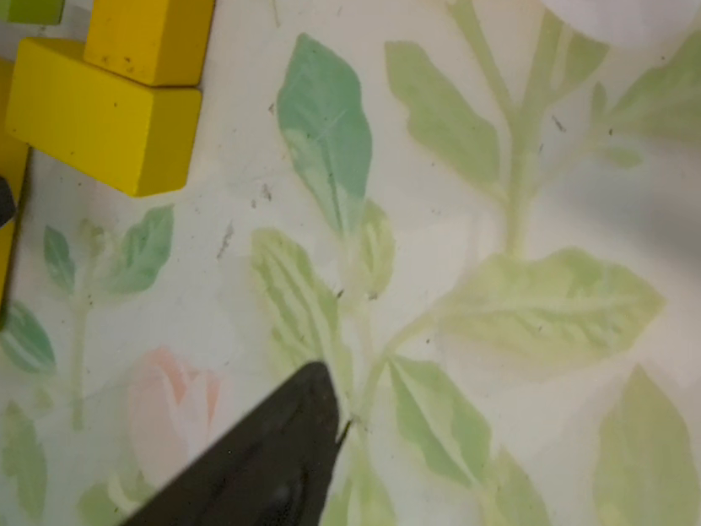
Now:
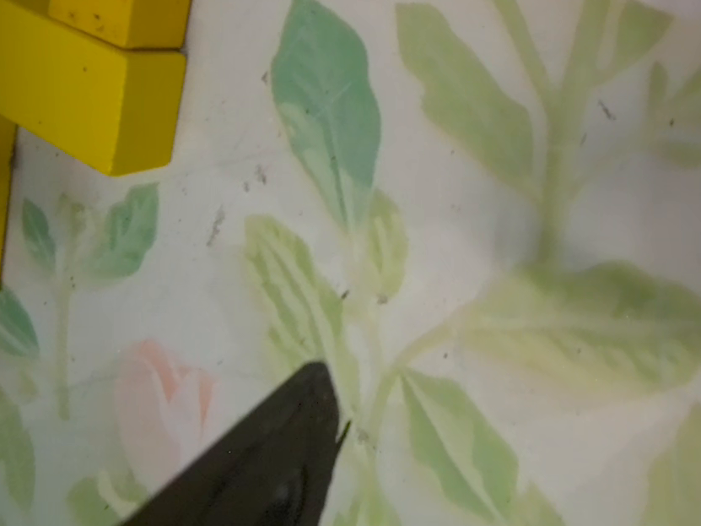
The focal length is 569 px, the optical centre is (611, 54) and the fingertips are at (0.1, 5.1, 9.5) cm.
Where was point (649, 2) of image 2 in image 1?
[591, 35]
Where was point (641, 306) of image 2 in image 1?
[590, 285]
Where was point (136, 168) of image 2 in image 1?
[156, 190]
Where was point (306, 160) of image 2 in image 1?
[307, 178]
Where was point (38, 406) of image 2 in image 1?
[52, 419]
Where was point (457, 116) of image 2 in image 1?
[436, 133]
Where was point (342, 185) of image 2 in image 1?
[338, 198]
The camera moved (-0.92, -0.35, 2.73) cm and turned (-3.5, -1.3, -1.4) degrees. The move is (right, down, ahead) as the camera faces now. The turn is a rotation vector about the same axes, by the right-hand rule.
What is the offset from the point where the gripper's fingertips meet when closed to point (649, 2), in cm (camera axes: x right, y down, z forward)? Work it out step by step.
Match in image 1: (591, 35)
Lens distortion: small
With the camera's turn undone = (591, 35) rotated by (3.5, 1.3, 1.4) degrees = (605, 0)
Parallax in x = 605 - 649 = -44 px
Pixels from centre = 605 - 611 = -6 px
Depth = (focal length * move right - pixels from centre * move ahead) / parallax = (569 * (-0.92) - (-6) * 2.73) / (-44) = (-523.48 - (-16.38)) / (-44) = -507.1 / (-44) = 11.5 cm
Right of the camera = (x - centre x) * depth / focal length = (649 - 611) * 11.5 / 569 = 0.8 cm
Down from the camera = (y - centre y) * depth / focal length = (2 - 54) * 11.5 / 569 = -1.1 cm
Offset = (right, down, depth) - fingertips = (0.8, -1.1, 11.5) - (0.1, 5.1, 9.5) = (0.7, -6.2, 2.0) cm
Between the fingers? no
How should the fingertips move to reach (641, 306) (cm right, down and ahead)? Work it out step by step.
Match in image 1: (590, 285)
Lens distortion: small
With the camera's turn undone = (590, 285) rotated by (3.5, 1.3, 1.4) degrees = (598, 245)
Parallax in y = 245 - 306 = -61 px
Pixels from centre = 245 - 54 = 191 px
Depth = (focal length * move down - pixels from centre * move ahead) / parallax = (569 * (-0.35) - 191 * 2.73) / (-61) = (-199.15 - 521.43) / (-61) = -720.58 / (-61) = 11.8 cm
Right of the camera ≈ 0.6 cm
Down from the camera ≈ 4.9 cm
Offset = (right, down, depth) - fingertips = (0.6, 4.9, 11.8) - (0.1, 5.1, 9.5) = (0.5, -0.2, 2.3) cm
Between the fingers? no
